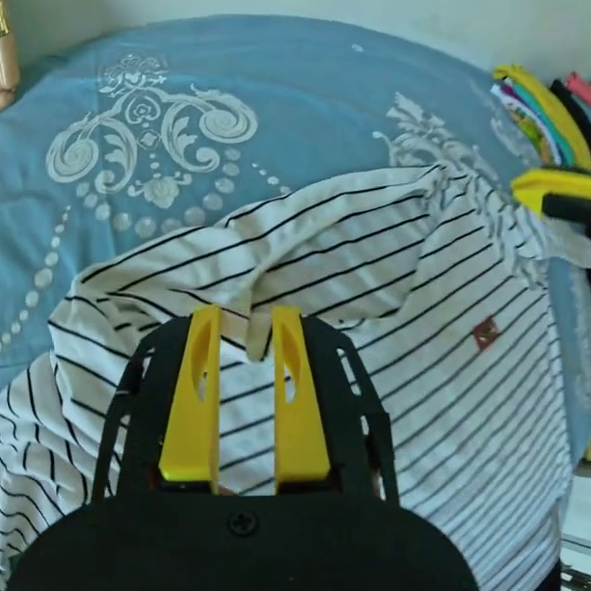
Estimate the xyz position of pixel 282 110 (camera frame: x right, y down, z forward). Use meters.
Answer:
(-0.007, -0.235, 0.305)

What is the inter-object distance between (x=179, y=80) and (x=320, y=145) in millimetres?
211

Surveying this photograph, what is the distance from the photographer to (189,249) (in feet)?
0.719

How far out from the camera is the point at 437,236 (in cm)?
30.8

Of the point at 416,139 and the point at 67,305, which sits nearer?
the point at 67,305

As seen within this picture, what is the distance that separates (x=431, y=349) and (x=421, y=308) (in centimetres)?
4.3

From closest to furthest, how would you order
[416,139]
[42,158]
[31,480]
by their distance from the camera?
1. [31,480]
2. [42,158]
3. [416,139]

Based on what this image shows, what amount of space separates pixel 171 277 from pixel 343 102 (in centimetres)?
34.4

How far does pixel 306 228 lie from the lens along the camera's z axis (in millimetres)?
261

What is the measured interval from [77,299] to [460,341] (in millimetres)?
378

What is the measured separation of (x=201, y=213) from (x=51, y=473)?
27.3 cm

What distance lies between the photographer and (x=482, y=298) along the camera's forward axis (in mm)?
308

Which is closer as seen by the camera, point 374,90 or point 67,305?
point 67,305

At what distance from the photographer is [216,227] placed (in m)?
0.235

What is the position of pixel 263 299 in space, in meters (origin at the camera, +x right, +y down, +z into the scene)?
(-0.027, 0.003, 0.229)

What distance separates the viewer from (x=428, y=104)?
41.3 centimetres

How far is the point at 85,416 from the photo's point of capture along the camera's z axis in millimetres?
153

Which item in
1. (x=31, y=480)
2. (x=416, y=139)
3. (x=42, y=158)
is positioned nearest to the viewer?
(x=31, y=480)

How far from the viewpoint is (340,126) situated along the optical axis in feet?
1.063

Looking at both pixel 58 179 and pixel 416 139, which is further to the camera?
pixel 416 139

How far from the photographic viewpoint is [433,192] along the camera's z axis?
1.069 feet

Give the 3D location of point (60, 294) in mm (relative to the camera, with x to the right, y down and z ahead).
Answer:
(-210, -5, 185)

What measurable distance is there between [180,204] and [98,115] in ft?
0.636
